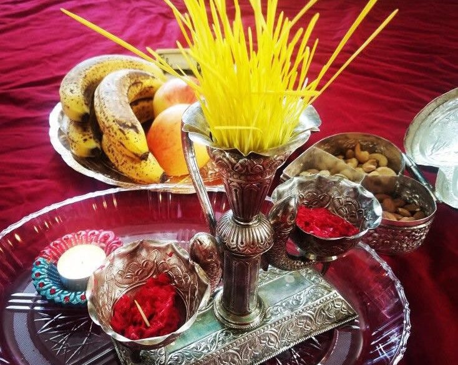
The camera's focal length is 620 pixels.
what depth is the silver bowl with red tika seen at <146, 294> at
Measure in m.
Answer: Roughly 0.50 m.
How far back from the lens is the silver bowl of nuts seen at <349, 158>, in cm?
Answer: About 69 cm.
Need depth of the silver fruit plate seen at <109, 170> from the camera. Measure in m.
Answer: It's roughly 0.67 m from the lens.
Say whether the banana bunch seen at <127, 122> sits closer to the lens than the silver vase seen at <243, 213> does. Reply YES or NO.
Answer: NO.
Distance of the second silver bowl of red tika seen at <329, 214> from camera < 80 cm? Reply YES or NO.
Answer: YES.
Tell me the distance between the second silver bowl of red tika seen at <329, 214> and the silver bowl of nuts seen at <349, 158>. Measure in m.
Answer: About 0.17 m.
